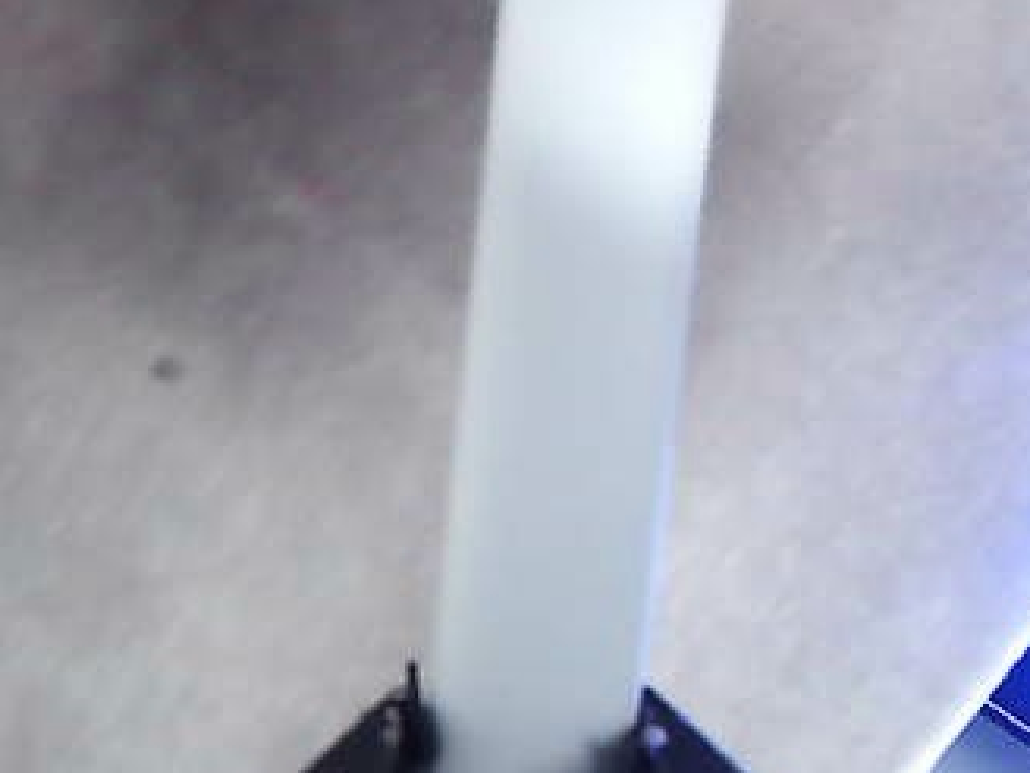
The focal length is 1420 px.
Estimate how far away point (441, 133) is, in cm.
23.9
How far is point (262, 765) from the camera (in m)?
0.267
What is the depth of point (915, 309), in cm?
23.4
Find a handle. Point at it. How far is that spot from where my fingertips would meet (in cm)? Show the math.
Where the fingertips would meet: at (521, 736), depth ≈ 13.3 cm
Handle: at (579, 322), depth ≈ 11.1 cm
Ahead = object depth − fingertip depth = 11.1 − 13.3 = -2.2 cm
Right of the fingertips ≈ 0.5 cm
Down from the fingertips ≈ -3.7 cm
Straight-line distance = √(ahead² + right² + down²) = √((-2.2)² + 0.5² + (-3.7)²) = 4.3 cm
